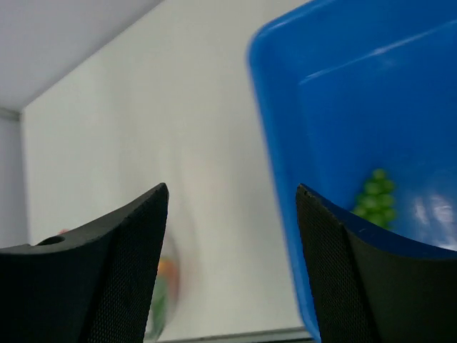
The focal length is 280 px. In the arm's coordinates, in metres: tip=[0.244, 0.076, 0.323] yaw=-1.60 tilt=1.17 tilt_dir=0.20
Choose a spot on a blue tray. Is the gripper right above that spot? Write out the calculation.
Blue tray: at (354, 76)
Spot straight below the gripper: (331, 224)
Gap right in the picture ~ 0.055 m
Gap up in the picture ~ 0.218 m
Picture right, in the arm's axes = (cos(yaw), sin(yaw)) = (cos(-1.60), sin(-1.60)) = (-0.029, -1.000)
Picture up, in the arm's axes = (-sin(yaw), cos(yaw)) = (1.000, -0.029)
Move = gap right * picture right + gap up * picture up = 0.055 * (-0.029, -1.000) + 0.218 * (1.000, -0.029) = (0.216, -0.061) m
Target = tip + move = (0.244, 0.076) + (0.216, -0.061) = (0.460, 0.015) m
Length of the move = sqrt(0.216**2 + (-0.061)**2) = 0.224 m
Lined up (within 0.02 m)? 0.224 >= 0.02, so no
